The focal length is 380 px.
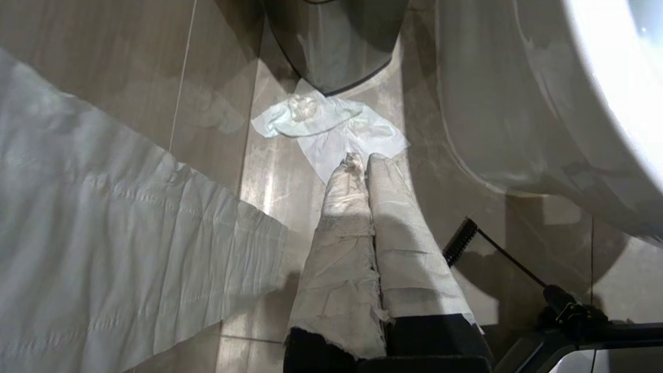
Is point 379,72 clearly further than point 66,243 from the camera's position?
Yes

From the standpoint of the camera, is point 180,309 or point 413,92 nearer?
point 180,309

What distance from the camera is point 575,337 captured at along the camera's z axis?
417mm

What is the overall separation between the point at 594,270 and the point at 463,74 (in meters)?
0.393

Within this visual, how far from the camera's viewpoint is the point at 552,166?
425mm

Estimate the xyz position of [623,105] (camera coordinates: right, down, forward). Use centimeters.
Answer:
(19.2, -5.3, 25.1)

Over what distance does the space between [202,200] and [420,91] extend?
55.0 cm

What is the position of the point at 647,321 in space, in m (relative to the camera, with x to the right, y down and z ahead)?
(0.517, 0.221, 0.621)

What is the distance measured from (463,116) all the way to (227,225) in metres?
0.447

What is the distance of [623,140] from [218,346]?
0.613 metres

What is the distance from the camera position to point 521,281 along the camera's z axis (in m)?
0.633

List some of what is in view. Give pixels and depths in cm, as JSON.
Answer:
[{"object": "steel waste bin", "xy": [328, 26], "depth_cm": 48.8}, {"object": "tissue", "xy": [332, 130], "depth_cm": 69.1}]

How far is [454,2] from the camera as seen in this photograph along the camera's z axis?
24.78 inches

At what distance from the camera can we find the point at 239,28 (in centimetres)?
59.7

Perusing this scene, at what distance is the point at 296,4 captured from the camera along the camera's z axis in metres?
0.454

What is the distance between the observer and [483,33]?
1.671 ft

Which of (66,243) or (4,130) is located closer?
(4,130)

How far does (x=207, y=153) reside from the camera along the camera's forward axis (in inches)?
20.55
